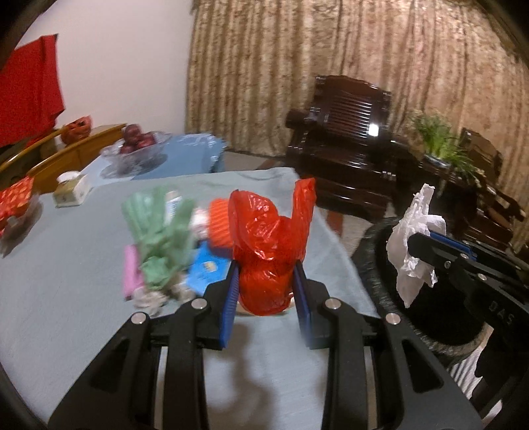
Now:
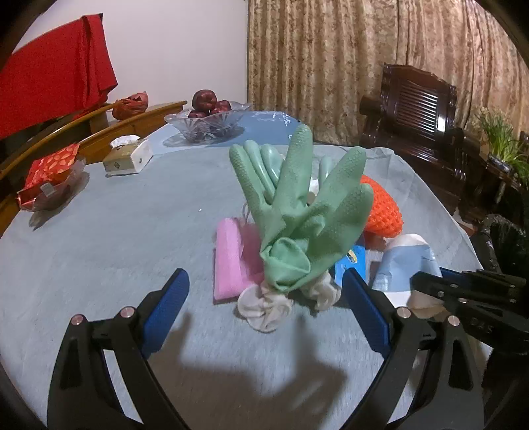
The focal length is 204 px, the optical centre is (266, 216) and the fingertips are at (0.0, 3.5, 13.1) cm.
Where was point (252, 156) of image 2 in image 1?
[133, 204]
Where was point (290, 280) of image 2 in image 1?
[156, 283]
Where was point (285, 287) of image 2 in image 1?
[155, 287]
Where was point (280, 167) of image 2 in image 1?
[150, 210]
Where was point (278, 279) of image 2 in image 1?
[150, 282]
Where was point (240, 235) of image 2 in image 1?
[137, 255]
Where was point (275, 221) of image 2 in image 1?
[144, 247]
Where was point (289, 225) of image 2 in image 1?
[152, 249]
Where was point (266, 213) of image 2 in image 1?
[141, 242]
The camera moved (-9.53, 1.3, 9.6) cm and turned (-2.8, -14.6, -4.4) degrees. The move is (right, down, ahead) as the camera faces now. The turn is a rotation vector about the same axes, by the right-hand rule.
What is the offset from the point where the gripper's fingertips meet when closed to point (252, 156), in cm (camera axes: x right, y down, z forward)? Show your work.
Same point in image 1: (133, 204)
Lens distortion: too large to triangulate
Depth by eye ≈ 16.6 cm
Right of the camera = (x − centre x) × depth ÷ focal length = (252 − 266) × 16.6 ÷ 204 = -1.1 cm
Down from the camera = (y − centre y) × depth ÷ focal length = (156 − 216) × 16.6 ÷ 204 = -4.9 cm
Offset = (right, down, depth) − fingertips = (-1.1, -4.9, 16.6) − (0.0, 3.5, 13.1) = (-1.1, -8.4, 3.5) cm
Between the fingers? no
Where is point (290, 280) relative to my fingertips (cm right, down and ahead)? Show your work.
Same point in image 1: (156, 283)
Lens distortion: too large to triangulate
Depth by eye ≈ 14.1 cm
Right of the camera ≈ 1.8 cm
Down from the camera ≈ 4.6 cm
Offset = (right, down, depth) − fingertips = (1.8, 4.6, 14.1) − (0.0, 3.5, 13.1) = (1.8, 1.1, 1.0) cm
Between the fingers? maybe
